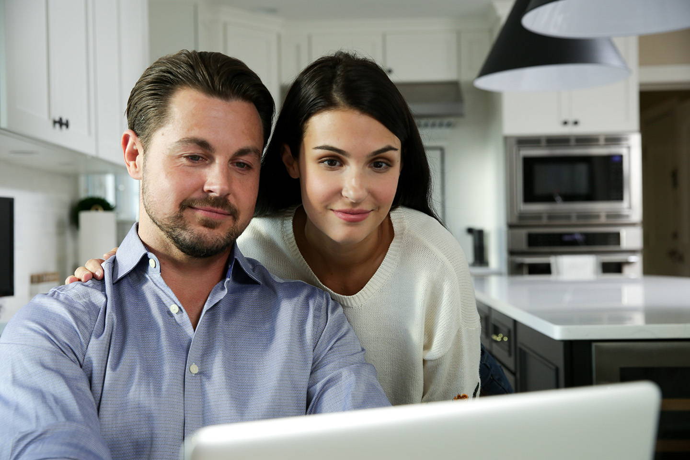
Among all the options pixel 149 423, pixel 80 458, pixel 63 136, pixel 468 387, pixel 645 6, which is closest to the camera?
pixel 80 458

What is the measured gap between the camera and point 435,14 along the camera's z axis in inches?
193

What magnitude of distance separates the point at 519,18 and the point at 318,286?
1.43m

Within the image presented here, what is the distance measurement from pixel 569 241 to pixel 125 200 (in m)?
3.09

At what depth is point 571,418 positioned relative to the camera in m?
0.47

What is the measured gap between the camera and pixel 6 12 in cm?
181

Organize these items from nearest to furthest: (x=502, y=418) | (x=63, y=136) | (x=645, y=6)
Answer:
(x=502, y=418) → (x=645, y=6) → (x=63, y=136)

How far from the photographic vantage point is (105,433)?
38.4 inches

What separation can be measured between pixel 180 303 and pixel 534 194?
3.91 m

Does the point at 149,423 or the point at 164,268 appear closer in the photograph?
the point at 149,423

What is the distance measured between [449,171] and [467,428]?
4891 mm

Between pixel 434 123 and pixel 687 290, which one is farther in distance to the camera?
pixel 434 123

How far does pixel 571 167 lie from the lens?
463 centimetres

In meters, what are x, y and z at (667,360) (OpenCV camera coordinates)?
(0.93, 0.37, 1.81)

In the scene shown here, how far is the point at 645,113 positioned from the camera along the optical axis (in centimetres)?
666

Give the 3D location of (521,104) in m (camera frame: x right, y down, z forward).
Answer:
(1.31, -0.93, 4.68)

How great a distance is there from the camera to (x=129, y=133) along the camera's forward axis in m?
1.23

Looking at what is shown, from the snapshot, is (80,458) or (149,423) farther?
(149,423)

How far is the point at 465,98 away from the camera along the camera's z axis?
5.19 m

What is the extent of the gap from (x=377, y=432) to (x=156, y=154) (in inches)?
33.9

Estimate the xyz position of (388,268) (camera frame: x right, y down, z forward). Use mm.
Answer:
(103, 91, 1501)

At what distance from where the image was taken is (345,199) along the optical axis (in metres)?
1.30

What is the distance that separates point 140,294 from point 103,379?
0.18m
